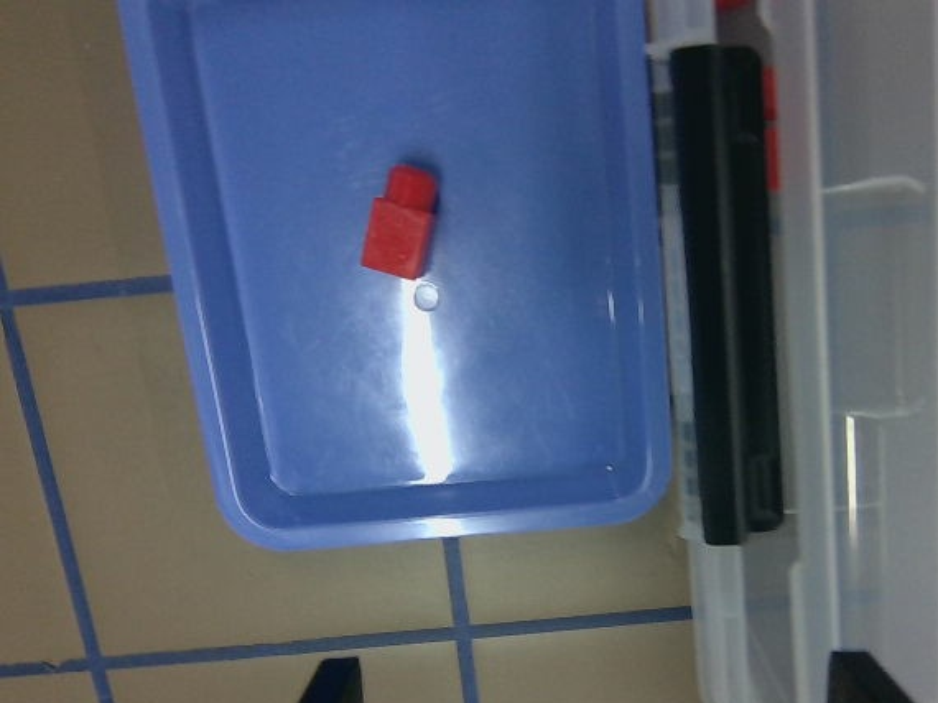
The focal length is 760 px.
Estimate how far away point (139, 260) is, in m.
0.438
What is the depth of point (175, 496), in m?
0.471
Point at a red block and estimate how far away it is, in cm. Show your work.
Location: (400, 221)
Edge pixels: (390, 273), (412, 169)
Apparent span = sqrt((412 - 390)**2 + (273 - 169)**2) = 106 px
Physical span ~ 5.8 cm
Distance = focal length * physical span / apparent span = 760 * 5.8 / 106 = 41.6 cm
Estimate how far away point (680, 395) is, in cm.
29.7
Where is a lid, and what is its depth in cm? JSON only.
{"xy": [487, 394], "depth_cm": 45.9}
